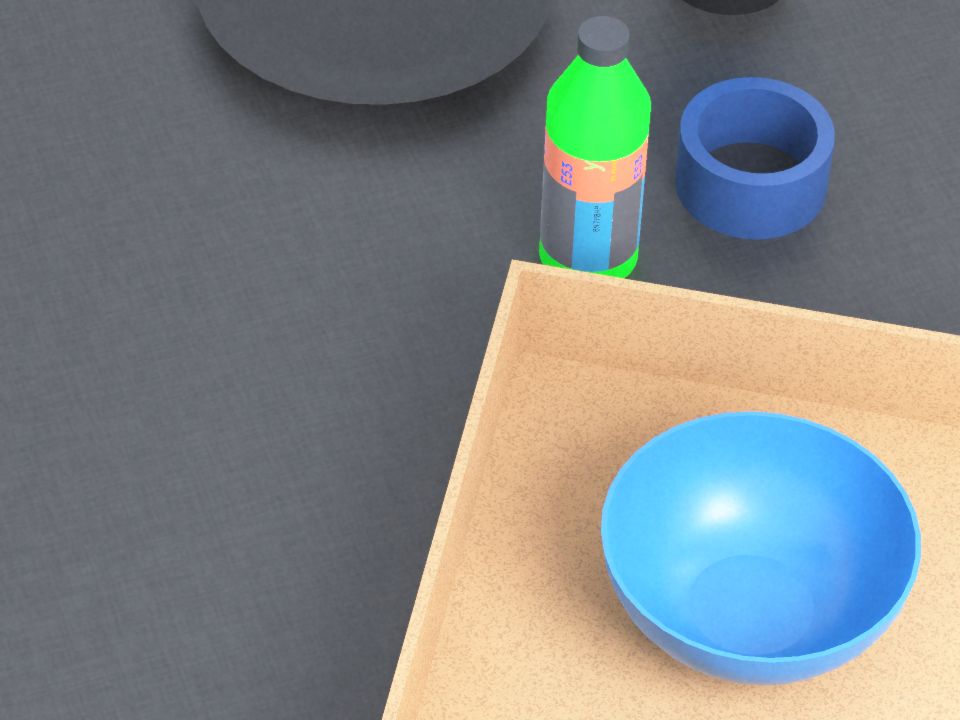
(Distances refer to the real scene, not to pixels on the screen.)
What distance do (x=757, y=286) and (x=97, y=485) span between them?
1.413 ft

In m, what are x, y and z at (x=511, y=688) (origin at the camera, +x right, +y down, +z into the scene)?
(0.018, 0.183, 1.853)

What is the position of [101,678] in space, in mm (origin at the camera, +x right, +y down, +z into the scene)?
(-211, 178, 1855)

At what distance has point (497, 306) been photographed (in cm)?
204.9

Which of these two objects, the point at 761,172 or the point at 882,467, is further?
the point at 761,172

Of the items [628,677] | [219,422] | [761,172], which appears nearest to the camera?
[628,677]

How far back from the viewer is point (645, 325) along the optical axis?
1.980 metres

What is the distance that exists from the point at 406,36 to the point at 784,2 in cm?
25.8

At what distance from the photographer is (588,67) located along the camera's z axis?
1949mm

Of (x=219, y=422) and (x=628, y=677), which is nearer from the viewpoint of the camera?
(x=628, y=677)

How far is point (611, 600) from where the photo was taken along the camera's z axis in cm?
189.6

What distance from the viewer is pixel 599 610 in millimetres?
1891

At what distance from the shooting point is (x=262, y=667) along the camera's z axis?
186.2cm

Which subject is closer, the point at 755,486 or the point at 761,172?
the point at 755,486

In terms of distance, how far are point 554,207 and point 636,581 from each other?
26.6 centimetres

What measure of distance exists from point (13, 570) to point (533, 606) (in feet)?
0.980

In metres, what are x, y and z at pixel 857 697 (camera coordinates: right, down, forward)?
(0.211, 0.188, 1.855)

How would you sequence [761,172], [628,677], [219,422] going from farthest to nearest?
[761,172] > [219,422] > [628,677]

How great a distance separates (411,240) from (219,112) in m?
0.169

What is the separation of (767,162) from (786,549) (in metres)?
0.325

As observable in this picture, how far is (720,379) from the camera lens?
2001 millimetres

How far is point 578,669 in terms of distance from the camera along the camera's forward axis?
186.3 cm

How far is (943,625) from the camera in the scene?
1.889m
